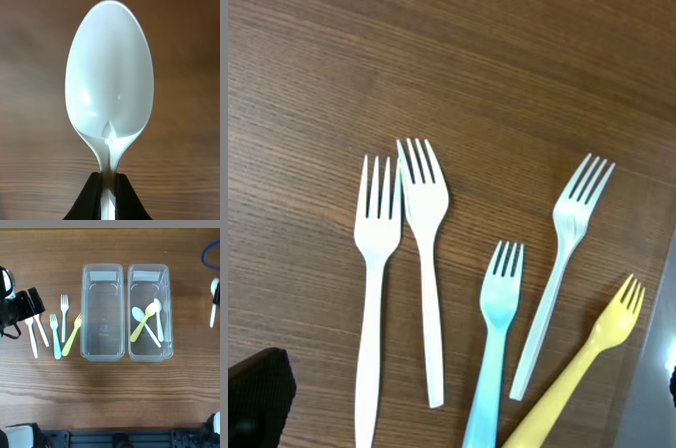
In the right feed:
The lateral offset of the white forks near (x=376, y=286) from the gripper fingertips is 6.5 cm left.
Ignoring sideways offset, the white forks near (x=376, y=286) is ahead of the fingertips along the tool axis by 13.0 cm.
